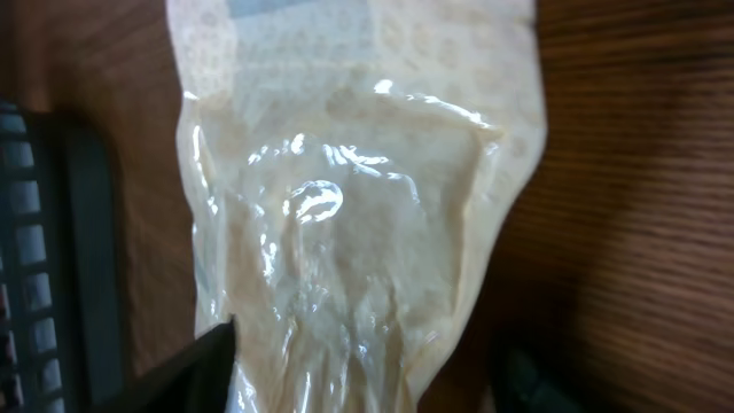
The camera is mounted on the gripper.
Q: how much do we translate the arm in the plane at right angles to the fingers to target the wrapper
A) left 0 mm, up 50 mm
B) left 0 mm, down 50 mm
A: A
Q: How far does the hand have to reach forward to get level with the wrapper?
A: 11 mm
